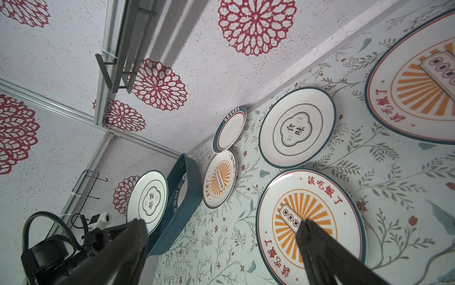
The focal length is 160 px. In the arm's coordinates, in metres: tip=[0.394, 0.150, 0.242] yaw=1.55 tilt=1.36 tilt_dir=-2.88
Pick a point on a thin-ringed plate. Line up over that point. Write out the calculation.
Thin-ringed plate: pixel (302, 194)
Spot straight below the gripper: (370, 263)
Offset right in the image ≈ -0.049 m
Offset up in the image ≈ 0.100 m
Image right, in the arm's axes = (cos(yaw), sin(yaw)) = (cos(1.55), sin(1.55)) = (0.021, 1.000)
Image up, in the arm's axes = (-sin(yaw), cos(yaw)) = (-1.000, 0.021)
Move = offset right × image right + offset up × image up = -0.049 × (0.021, 1.000) + 0.100 × (-1.000, 0.021) = (-0.101, -0.047) m
New position = tip + move = (0.394, 0.150) + (-0.101, -0.047) = (0.293, 0.103) m
Length of the move = √((-0.101)² + (-0.047)²) = 0.111 m
Lined up to begin with (within 0.02 m)? 0.111 ≥ 0.02, so no
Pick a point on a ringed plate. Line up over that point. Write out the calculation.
Ringed plate: pixel (410, 87)
Spot straight below the gripper: (370, 263)
Offset right in the image ≈ 0.150 m
Offset up in the image ≈ 0.174 m
Image right, in the arm's axes = (cos(yaw), sin(yaw)) = (cos(1.55), sin(1.55)) = (0.021, 1.000)
Image up, in the arm's axes = (-sin(yaw), cos(yaw)) = (-1.000, 0.021)
Move = offset right × image right + offset up × image up = 0.150 × (0.021, 1.000) + 0.174 × (-1.000, 0.021) = (-0.171, 0.154) m
New position = tip + move = (0.394, 0.150) + (-0.171, 0.154) = (0.223, 0.304) m
Length of the move = √((-0.171)² + 0.154²) = 0.230 m
Lined up to begin with (within 0.02 m)? 0.230 ≥ 0.02, so no
